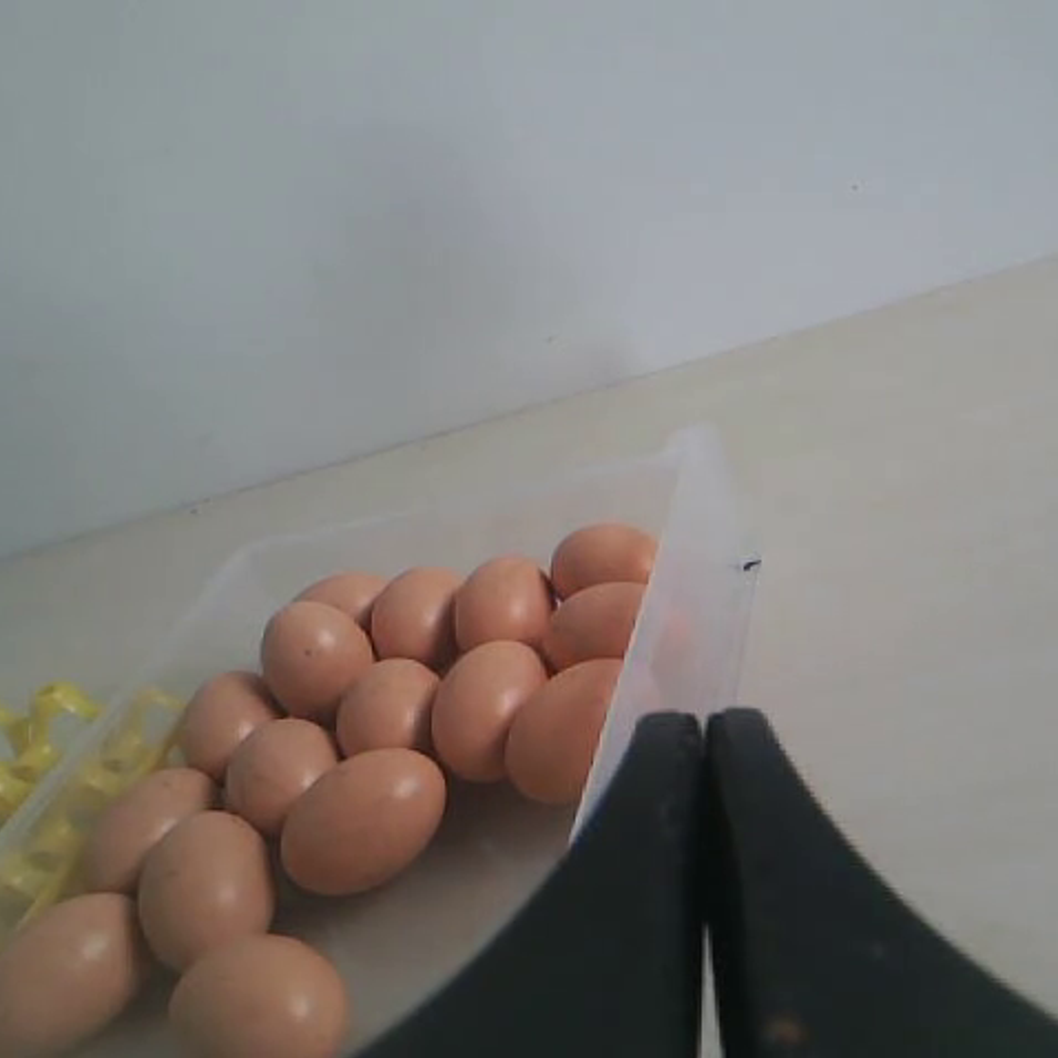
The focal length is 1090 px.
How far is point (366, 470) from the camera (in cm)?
72.3
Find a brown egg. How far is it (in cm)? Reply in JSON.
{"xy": [359, 828], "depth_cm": 36.6}
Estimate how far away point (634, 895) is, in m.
0.080
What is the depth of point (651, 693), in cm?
35.9
